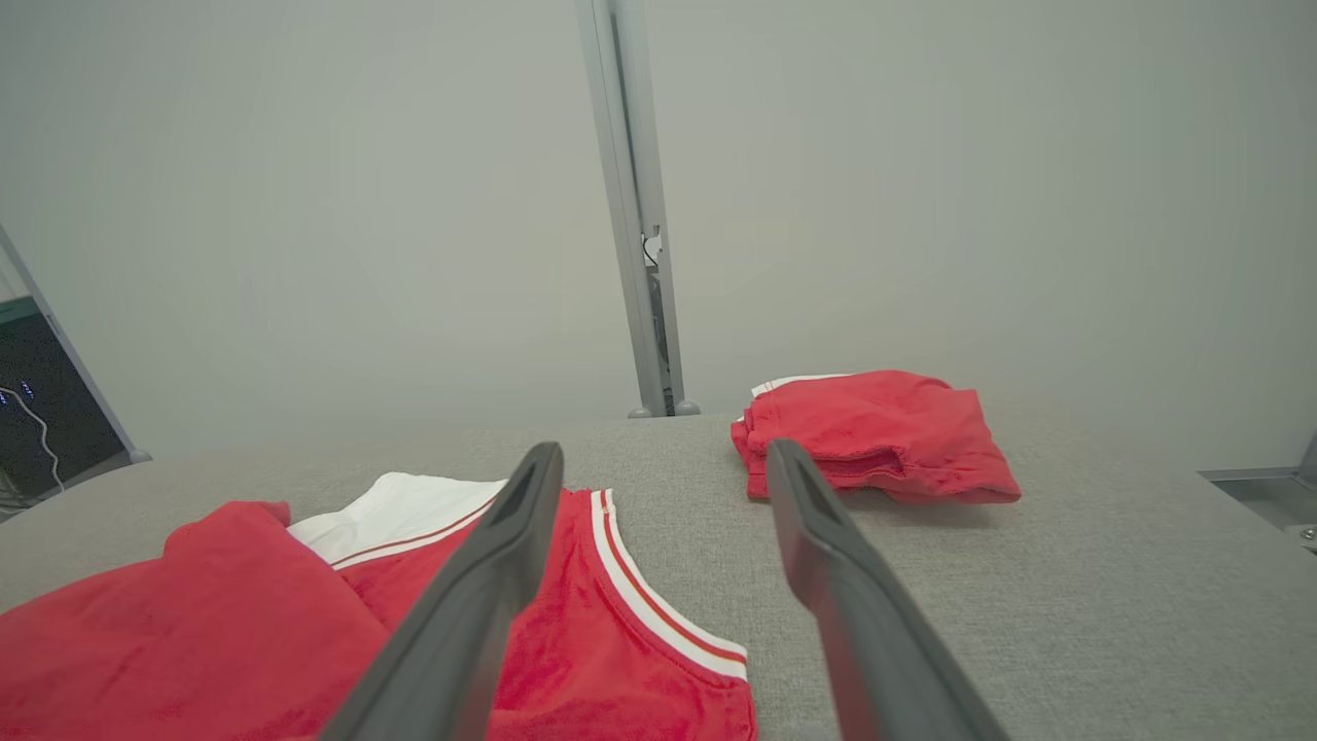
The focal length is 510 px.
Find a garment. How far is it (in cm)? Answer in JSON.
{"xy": [893, 433], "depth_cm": 29.9}
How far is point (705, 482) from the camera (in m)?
0.362
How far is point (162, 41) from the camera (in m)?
0.623
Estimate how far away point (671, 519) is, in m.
0.326
